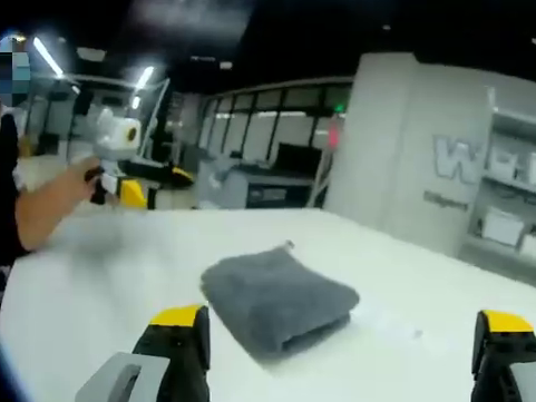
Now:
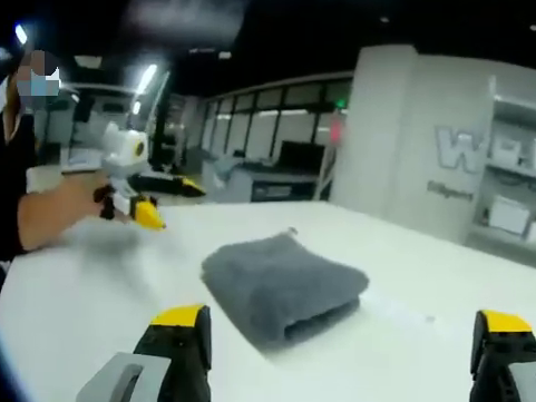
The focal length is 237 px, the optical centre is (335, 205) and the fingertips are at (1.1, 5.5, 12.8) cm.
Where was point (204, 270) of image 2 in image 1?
[204, 281]
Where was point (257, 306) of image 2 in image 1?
[257, 320]
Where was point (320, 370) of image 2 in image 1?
[314, 380]
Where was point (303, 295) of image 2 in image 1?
[300, 310]
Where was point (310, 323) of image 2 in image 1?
[305, 337]
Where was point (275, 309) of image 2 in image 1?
[273, 323]
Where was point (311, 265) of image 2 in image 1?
[307, 280]
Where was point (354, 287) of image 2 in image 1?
[346, 304]
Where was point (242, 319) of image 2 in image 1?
[241, 331]
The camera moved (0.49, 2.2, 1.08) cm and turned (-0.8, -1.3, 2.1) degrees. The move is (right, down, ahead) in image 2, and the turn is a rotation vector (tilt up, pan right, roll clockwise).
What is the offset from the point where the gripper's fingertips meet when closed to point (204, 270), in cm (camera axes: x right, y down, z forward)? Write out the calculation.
Same point in image 1: (204, 281)
Lens distortion: too large to triangulate
Estimated depth ≈ 29.7 cm
Right of the camera ≈ -19.0 cm
Down from the camera ≈ 9.5 cm
From the fingertips = (right, down, depth) - fingertips = (-19.0, 9.5, 29.7) - (1.1, 5.5, 12.8) = (-20.1, 4.0, 16.9) cm
Between the fingers? no
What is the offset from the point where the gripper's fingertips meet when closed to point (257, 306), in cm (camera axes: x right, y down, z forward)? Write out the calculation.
Same point in image 1: (257, 320)
Lens distortion: too large to triangulate
Estimated depth ≈ 22.2 cm
Right of the camera ≈ -8.1 cm
Down from the camera ≈ 10.7 cm
From the fingertips = (right, down, depth) - fingertips = (-8.1, 10.7, 22.2) - (1.1, 5.5, 12.8) = (-9.2, 5.2, 9.4) cm
Between the fingers? no
